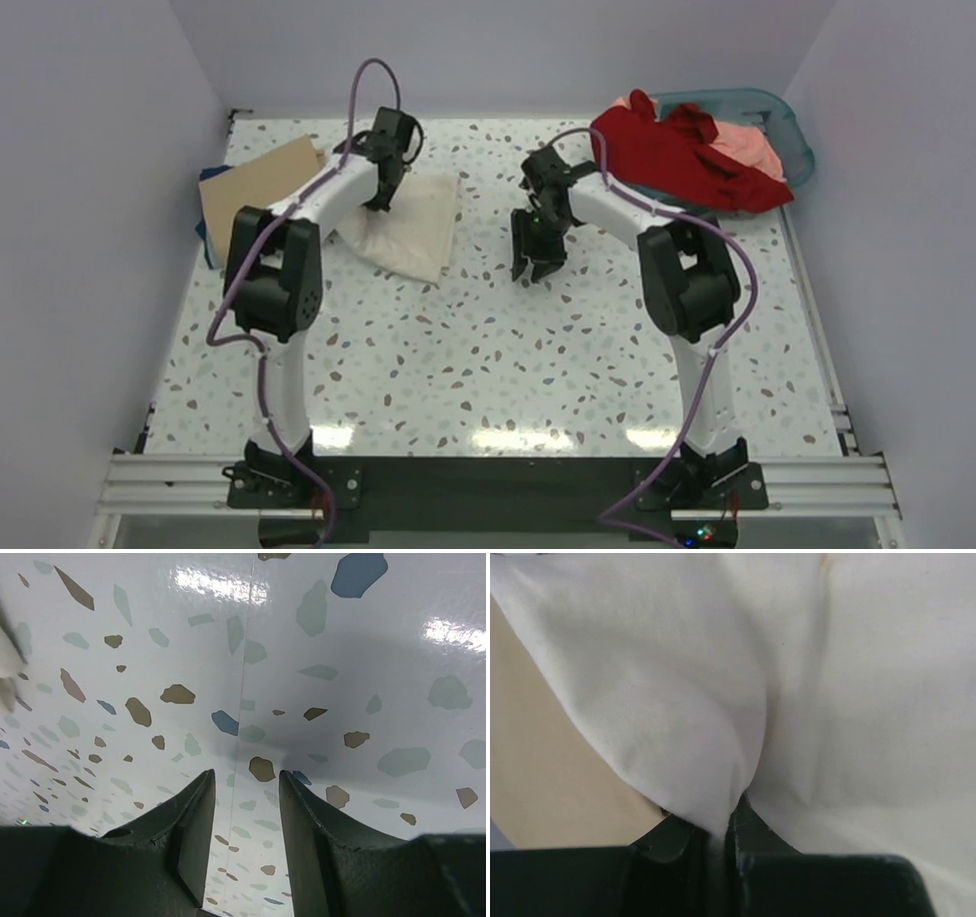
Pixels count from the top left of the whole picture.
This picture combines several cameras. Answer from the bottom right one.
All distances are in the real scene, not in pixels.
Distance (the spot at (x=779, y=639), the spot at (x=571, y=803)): 8 in.
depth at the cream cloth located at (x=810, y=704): 6 in.
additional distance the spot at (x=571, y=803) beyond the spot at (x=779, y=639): 3 in.
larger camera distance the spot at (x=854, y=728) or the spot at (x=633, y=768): The spot at (x=854, y=728).
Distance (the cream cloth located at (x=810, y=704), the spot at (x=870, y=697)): 1 in.
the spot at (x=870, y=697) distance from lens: 6 in.
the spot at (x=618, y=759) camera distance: 5 in.
